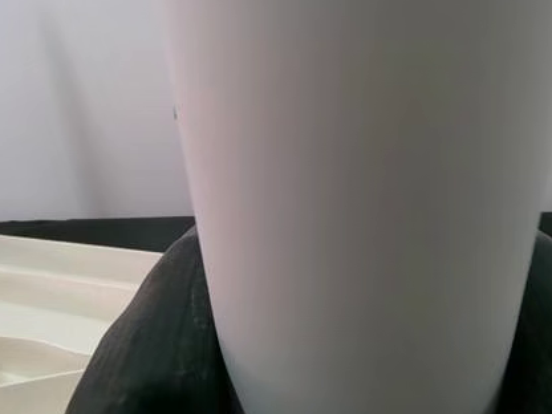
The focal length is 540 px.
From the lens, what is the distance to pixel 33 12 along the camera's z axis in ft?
2.018

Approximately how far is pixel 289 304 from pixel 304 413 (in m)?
0.014

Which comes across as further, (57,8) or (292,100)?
(57,8)

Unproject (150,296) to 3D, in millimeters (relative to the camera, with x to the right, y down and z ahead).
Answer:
(-15, 11, 66)

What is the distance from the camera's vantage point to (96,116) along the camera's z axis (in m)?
0.650

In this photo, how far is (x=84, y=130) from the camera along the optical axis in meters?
0.661

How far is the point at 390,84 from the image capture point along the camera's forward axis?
0.163 feet

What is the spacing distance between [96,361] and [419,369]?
0.035 metres

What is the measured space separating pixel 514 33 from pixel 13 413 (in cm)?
31.7

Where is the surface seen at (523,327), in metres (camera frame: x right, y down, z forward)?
(0.028, 0.014, 0.061)

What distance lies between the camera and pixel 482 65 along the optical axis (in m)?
0.049

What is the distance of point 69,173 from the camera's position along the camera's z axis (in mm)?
689

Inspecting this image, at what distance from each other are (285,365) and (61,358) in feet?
0.980

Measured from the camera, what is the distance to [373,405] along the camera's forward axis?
5.7 centimetres

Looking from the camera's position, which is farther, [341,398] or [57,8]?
[57,8]

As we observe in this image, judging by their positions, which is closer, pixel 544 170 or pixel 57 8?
pixel 544 170

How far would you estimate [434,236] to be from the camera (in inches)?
2.18

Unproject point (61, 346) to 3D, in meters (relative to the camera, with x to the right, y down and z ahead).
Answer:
(-0.124, 0.081, 0.320)

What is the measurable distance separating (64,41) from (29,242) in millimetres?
264

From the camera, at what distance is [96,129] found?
0.657 m
